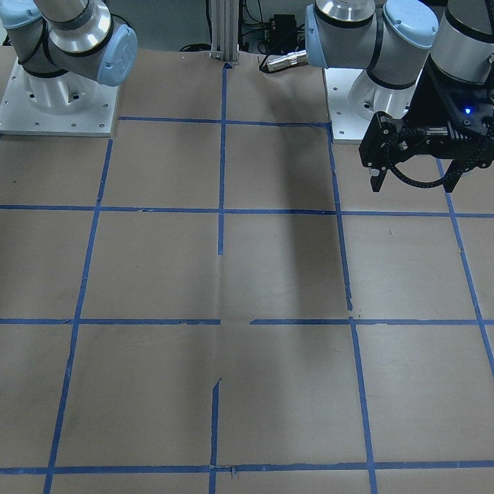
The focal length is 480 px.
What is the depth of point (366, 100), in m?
1.088
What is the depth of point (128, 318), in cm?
84.9
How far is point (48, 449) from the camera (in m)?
0.736
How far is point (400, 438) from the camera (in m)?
0.769
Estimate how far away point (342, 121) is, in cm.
109.0
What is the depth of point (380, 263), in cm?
93.2
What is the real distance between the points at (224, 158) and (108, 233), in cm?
29.1
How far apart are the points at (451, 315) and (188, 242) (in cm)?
51.3
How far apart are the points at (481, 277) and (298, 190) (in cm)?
39.9
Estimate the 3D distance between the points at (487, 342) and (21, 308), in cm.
83.4
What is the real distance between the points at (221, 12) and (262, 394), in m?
0.837
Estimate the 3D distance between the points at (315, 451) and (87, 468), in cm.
34.9
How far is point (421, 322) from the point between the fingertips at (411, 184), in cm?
36.2
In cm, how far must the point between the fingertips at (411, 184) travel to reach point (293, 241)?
37.3
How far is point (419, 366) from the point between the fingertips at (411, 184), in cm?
37.7
